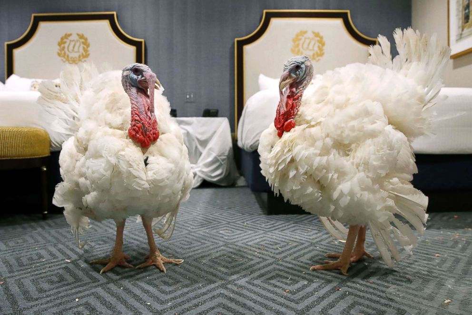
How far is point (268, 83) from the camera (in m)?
4.074
